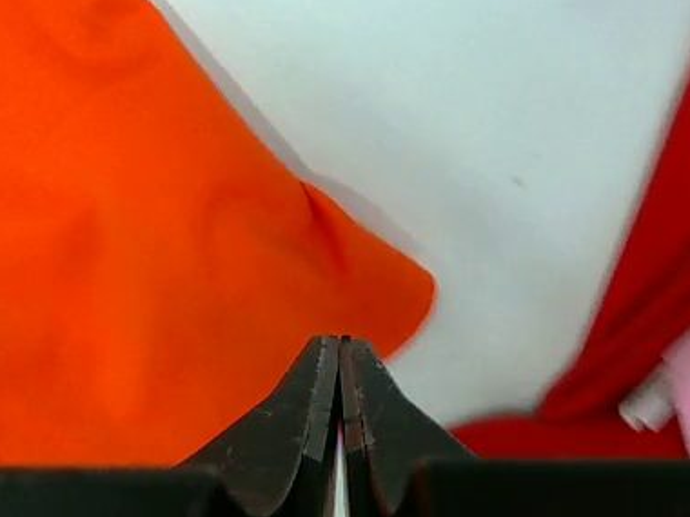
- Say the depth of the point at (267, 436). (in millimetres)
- 91 mm.
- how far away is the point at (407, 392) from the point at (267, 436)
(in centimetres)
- 19.4 cm.
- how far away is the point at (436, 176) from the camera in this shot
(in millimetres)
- 254 mm.
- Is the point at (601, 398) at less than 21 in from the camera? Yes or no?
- Yes.
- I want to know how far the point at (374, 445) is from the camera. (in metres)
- 0.087 m.
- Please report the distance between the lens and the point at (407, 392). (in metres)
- 0.279 m.
